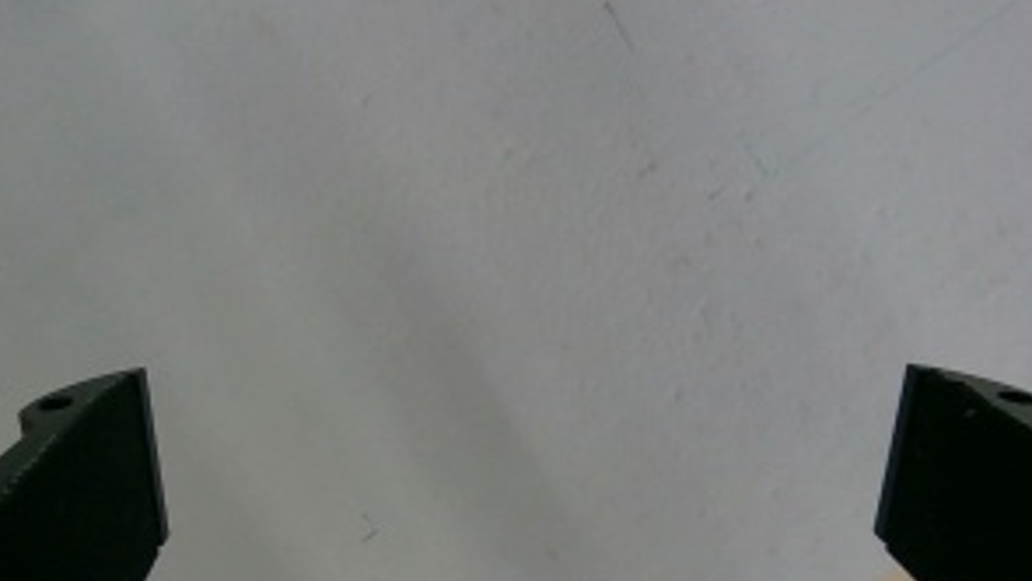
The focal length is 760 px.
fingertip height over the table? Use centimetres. 10.0 centimetres
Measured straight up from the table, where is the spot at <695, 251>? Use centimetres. 0.0 centimetres
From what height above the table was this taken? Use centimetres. 21.0 centimetres
